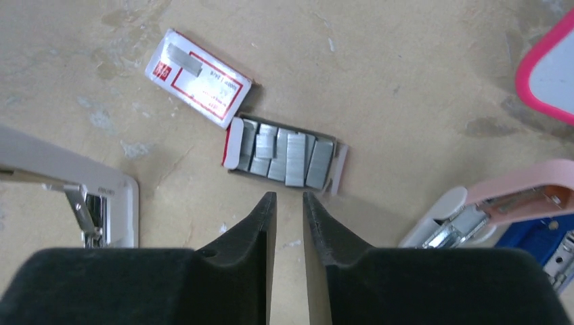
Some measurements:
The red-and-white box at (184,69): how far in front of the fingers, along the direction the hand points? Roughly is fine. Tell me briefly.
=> 0.09 meters.
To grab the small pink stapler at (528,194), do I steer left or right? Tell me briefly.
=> right
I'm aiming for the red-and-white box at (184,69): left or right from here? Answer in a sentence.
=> Pretty sure it's left.
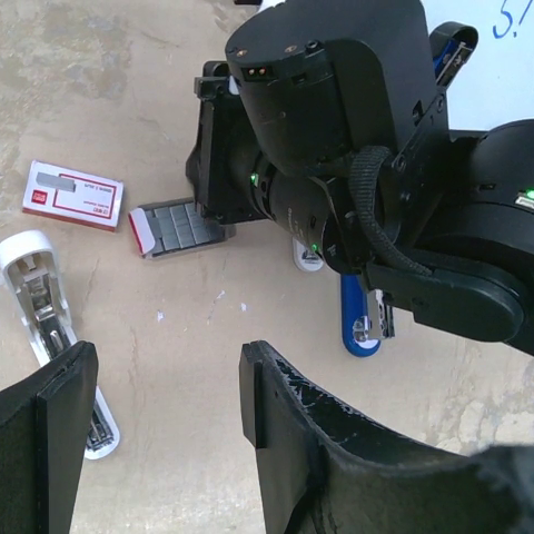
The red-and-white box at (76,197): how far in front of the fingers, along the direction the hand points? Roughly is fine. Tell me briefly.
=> 0.20 meters.
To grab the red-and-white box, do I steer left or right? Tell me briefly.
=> left
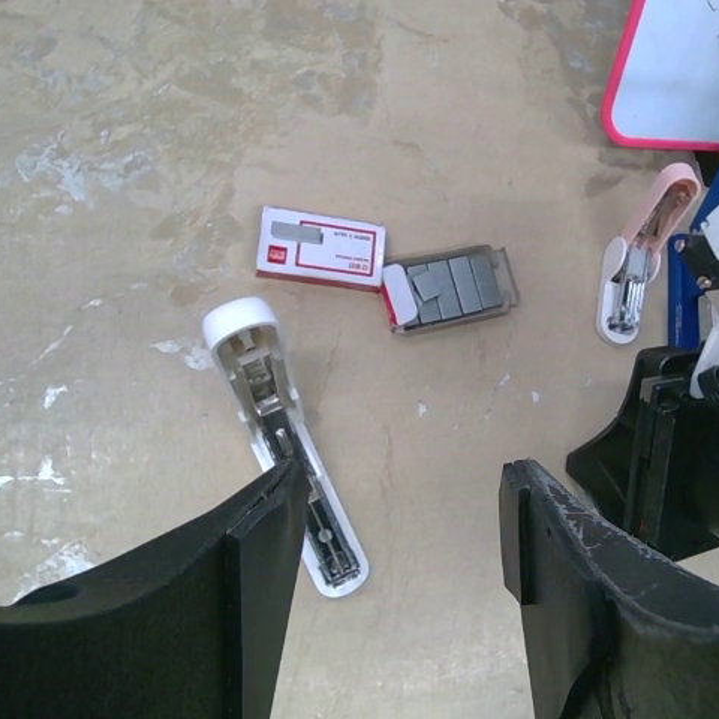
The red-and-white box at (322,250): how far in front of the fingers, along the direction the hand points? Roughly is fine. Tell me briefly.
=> 0.20 meters.
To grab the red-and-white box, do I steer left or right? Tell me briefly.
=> left
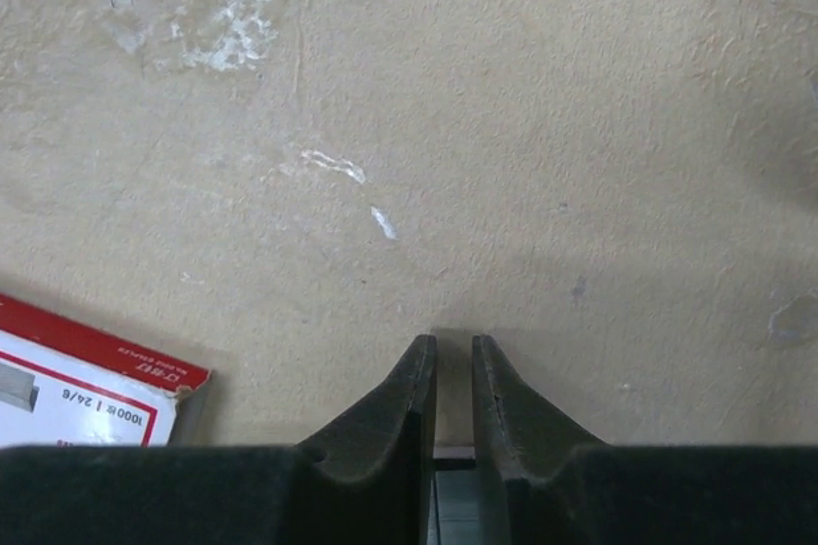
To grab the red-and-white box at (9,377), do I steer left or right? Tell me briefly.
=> left
